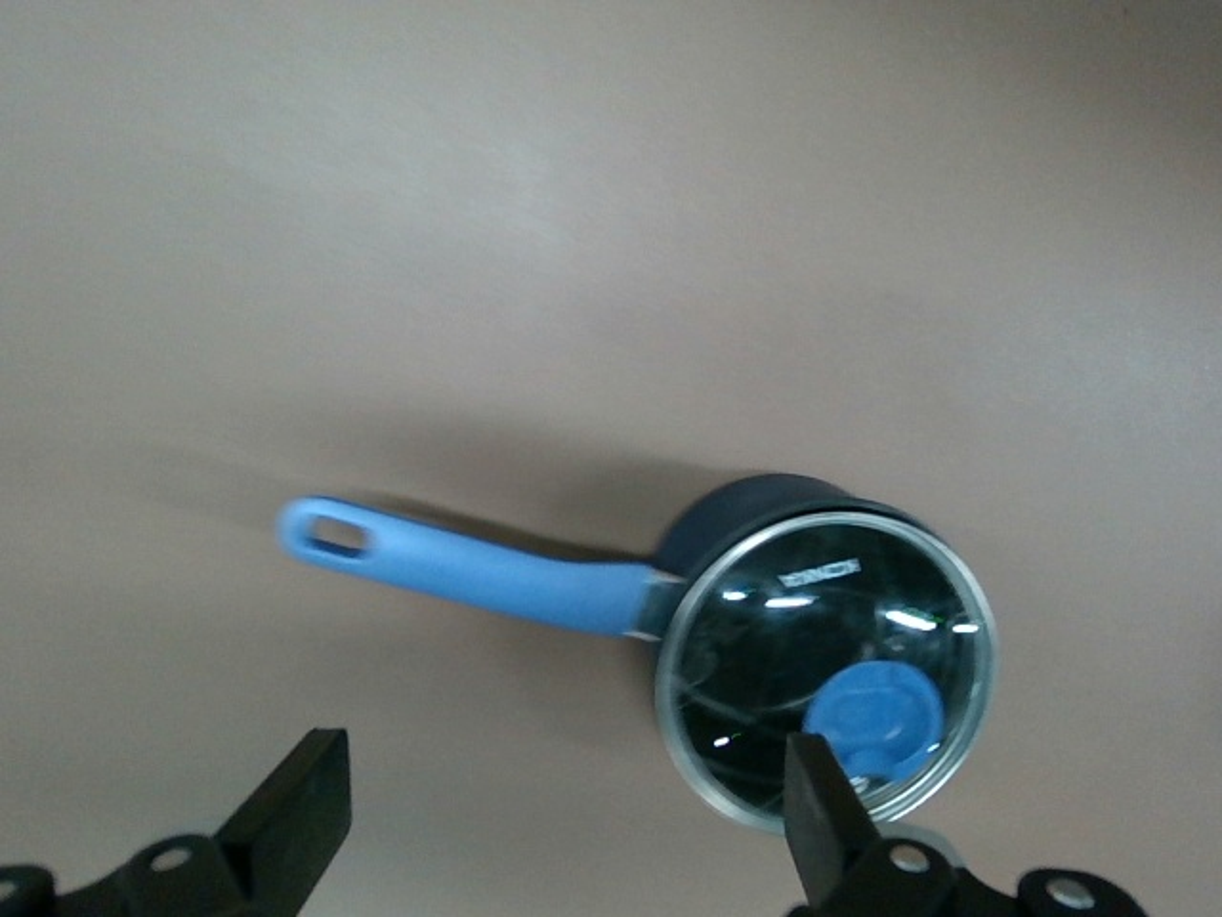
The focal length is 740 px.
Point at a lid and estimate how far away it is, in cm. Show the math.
Pixel: (804, 616)
Endpoints: (657, 685), (993, 651)
Size in the image = √((993 − 657)² + (685 − 651)²) = 338 px
Actual size ≈ 18.0 cm
Distance from the camera = focal length × actual size ÷ size in the image = 740 × 18.0 ÷ 338 = 39.4 cm
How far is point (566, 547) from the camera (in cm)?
43.2
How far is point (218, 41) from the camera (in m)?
0.348
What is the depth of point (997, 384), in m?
0.447
